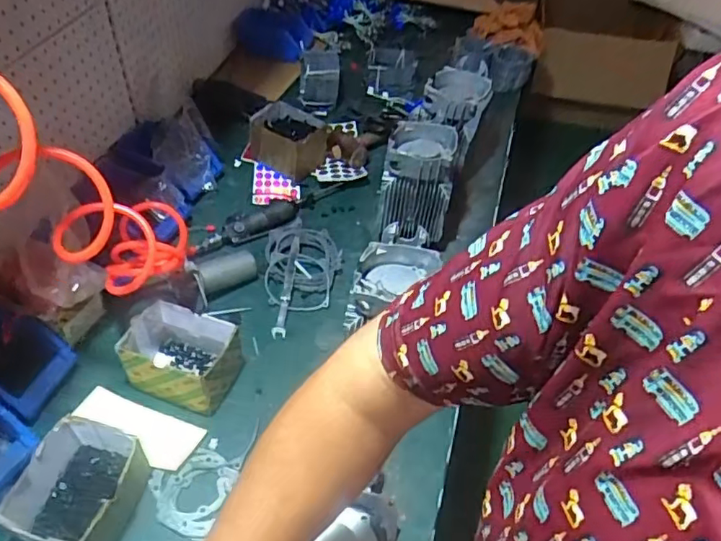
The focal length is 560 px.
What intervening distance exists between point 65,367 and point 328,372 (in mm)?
591

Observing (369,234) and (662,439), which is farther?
(369,234)

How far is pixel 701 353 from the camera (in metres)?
0.200

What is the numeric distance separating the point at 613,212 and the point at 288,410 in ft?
0.810

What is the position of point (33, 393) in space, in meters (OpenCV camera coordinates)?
(-0.463, 0.174, 0.767)

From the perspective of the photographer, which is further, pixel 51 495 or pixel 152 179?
pixel 152 179

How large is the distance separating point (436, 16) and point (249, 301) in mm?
1089

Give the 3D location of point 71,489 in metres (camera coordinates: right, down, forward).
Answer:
(-0.374, 0.283, 0.693)

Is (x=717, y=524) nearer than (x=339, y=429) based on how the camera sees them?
Yes

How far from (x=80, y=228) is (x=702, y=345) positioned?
30.69 inches

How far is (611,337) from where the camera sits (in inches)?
9.34

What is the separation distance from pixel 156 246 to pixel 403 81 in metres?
0.889

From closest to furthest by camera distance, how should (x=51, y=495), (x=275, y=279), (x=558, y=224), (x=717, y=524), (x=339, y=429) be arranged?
1. (x=717, y=524)
2. (x=558, y=224)
3. (x=339, y=429)
4. (x=51, y=495)
5. (x=275, y=279)

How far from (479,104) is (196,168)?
561 millimetres

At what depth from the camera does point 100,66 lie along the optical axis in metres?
0.982

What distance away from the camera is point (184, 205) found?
104.8cm

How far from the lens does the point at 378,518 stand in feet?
1.834

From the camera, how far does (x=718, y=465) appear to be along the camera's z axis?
0.618 ft

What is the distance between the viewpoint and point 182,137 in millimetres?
1072

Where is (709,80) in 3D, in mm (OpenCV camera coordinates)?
(131, -71, 222)

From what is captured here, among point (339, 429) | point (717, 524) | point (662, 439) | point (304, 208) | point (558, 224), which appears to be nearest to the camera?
point (717, 524)

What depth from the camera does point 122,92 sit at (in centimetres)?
108.0

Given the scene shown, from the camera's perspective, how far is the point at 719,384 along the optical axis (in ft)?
0.650
